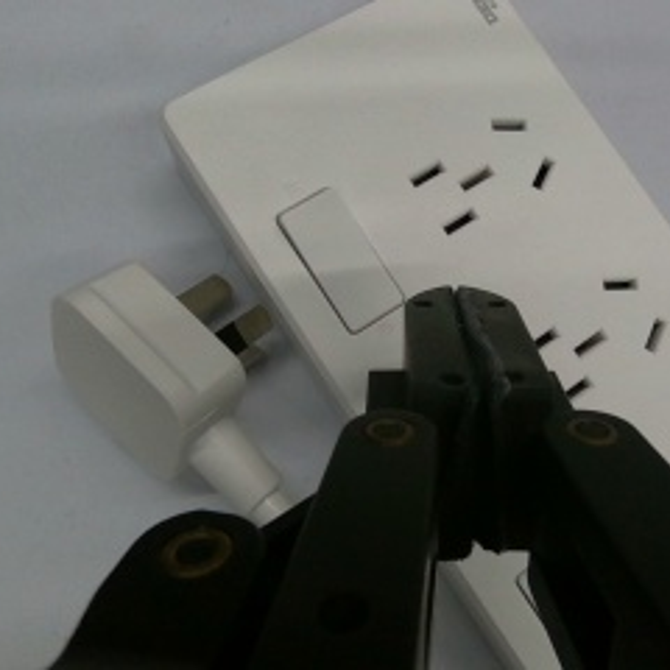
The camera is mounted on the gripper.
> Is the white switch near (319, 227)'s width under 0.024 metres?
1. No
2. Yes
2
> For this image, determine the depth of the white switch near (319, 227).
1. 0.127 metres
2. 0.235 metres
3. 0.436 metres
1
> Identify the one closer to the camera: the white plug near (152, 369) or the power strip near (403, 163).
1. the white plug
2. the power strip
1
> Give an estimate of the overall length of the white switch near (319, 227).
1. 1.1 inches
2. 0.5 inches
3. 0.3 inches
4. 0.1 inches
1
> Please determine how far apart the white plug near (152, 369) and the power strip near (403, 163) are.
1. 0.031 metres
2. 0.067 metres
2
